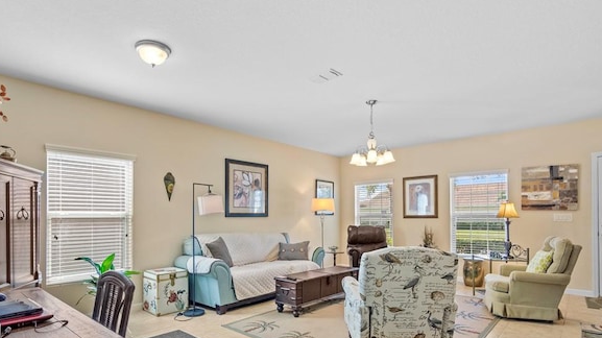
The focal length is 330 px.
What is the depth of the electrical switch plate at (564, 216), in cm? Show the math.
Endpoints: (552, 216), (572, 217)
Actual size ≈ 30.0 cm
Apparent size = sqrt((572 - 552)^2 + (217 - 216)^2) = 20 px
Depth = focal length * actual size / apparent size = 330 * 30.0 / 20 = 495.0 cm
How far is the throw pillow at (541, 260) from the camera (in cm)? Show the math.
Endpoints: (526, 271), (552, 251)
Actual size ≈ 38.9 cm
Apparent size = sqrt((552 - 526)^2 + (271 - 251)^2) = 33 px
Depth = focal length * actual size / apparent size = 330 * 38.9 / 33 = 389.0 cm
